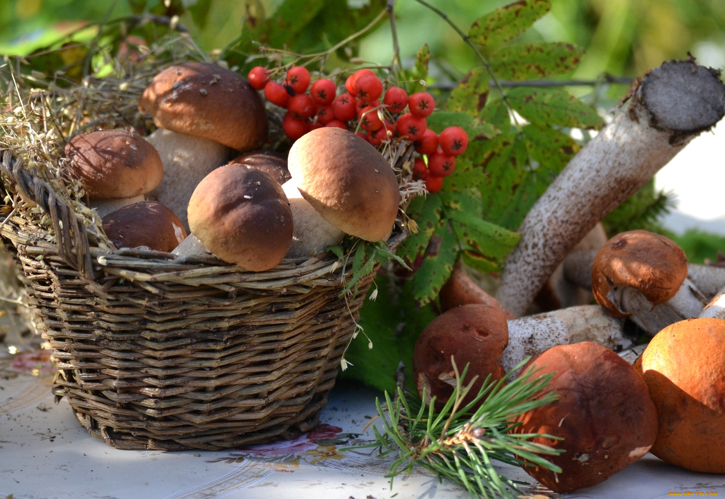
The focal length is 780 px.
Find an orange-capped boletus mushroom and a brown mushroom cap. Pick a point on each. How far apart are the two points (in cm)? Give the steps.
Orange-capped boletus mushroom: pixel (199, 125), depth ~ 41.4 cm
Brown mushroom cap: pixel (589, 416), depth ~ 32.1 cm
Offset in the image plane ~ 22.4 cm
Depth offset = 41.4 - 32.1 = 9.3 cm
Straight-line distance = sqrt(offset in the image plane**2 + depth offset**2) = sqrt(22.4**2 + 9.3**2) = 24.3 cm
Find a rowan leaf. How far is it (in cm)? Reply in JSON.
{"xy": [553, 108], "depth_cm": 49.3}
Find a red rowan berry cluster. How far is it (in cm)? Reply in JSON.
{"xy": [365, 116], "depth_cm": 41.4}
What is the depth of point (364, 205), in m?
0.347
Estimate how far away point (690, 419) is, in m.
0.337
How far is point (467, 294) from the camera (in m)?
0.441
